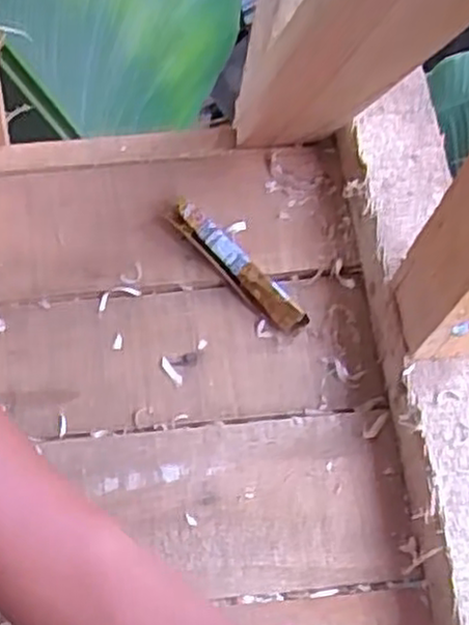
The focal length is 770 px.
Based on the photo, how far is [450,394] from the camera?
0.387 m

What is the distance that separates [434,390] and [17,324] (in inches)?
8.79

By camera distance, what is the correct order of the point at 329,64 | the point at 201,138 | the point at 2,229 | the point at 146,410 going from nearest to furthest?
1. the point at 329,64
2. the point at 146,410
3. the point at 2,229
4. the point at 201,138

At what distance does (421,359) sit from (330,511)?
0.087 metres

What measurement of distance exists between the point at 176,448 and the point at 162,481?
0.064 ft

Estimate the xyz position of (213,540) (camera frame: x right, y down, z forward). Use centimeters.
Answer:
(-1.0, 11.4, 37.5)

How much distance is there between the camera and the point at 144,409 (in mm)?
407

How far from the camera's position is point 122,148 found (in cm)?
48.1

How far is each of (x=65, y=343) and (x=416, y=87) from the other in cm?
24.4

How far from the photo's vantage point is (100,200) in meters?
0.464

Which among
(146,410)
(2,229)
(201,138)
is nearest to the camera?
(146,410)

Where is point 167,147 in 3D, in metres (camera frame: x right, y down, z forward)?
(-0.042, -0.099, 0.488)

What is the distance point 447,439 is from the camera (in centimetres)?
37.5

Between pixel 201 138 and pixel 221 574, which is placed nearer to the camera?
pixel 221 574

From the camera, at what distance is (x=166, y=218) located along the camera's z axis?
0.455 meters

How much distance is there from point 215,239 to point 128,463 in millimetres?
136

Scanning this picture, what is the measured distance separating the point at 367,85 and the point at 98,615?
0.865 ft

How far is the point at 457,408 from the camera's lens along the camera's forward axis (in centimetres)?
38.4

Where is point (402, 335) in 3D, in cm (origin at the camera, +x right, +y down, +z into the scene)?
(8.2, 1.3, 39.7)

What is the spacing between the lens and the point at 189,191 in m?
0.470

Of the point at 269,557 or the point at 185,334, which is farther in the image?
the point at 185,334

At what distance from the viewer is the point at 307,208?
47.2 centimetres

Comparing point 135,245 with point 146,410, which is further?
point 135,245
